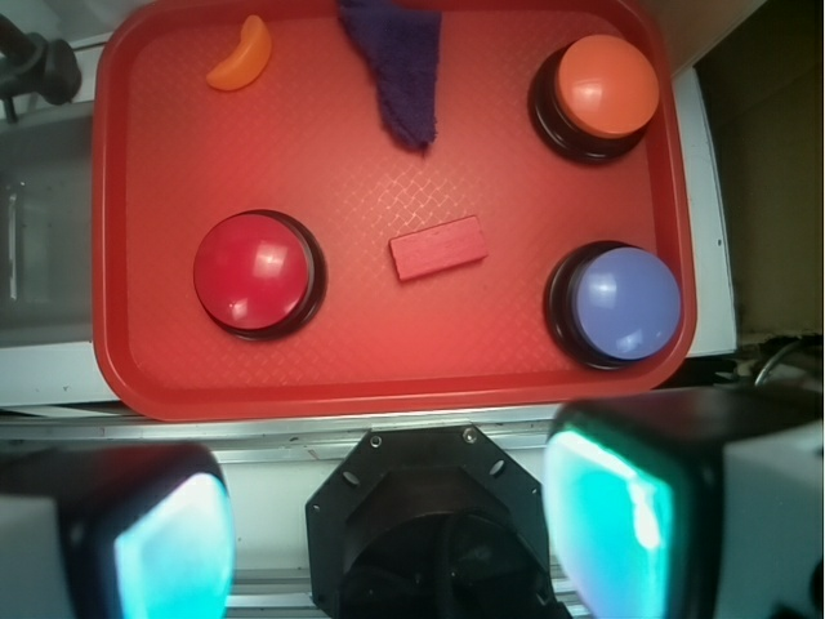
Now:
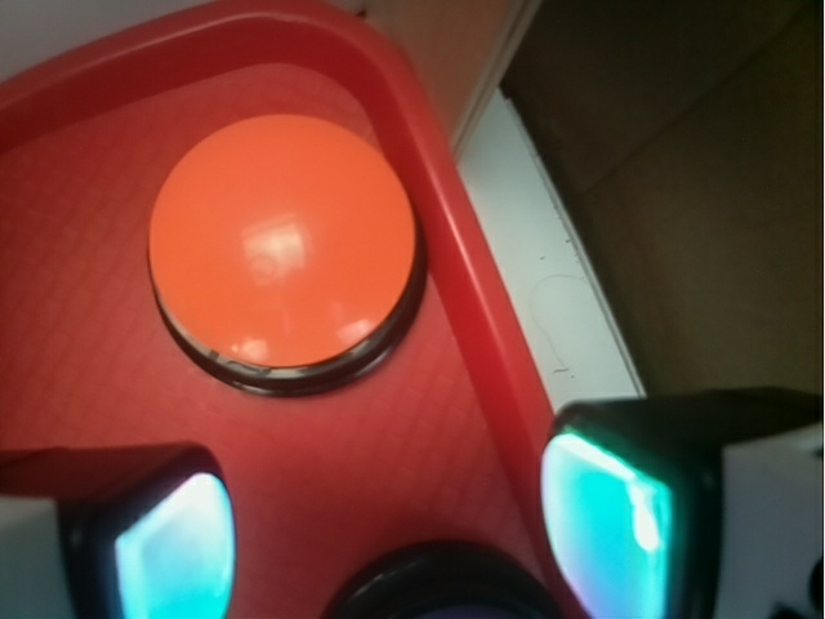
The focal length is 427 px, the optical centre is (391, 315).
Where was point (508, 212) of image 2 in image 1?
[681, 123]
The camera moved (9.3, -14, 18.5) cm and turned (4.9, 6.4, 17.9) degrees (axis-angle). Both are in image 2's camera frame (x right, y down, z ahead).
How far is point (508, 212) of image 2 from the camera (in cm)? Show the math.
Same point in image 1: (681, 123)
Lens distortion: too large to triangulate
Depth ≈ 16.7 cm
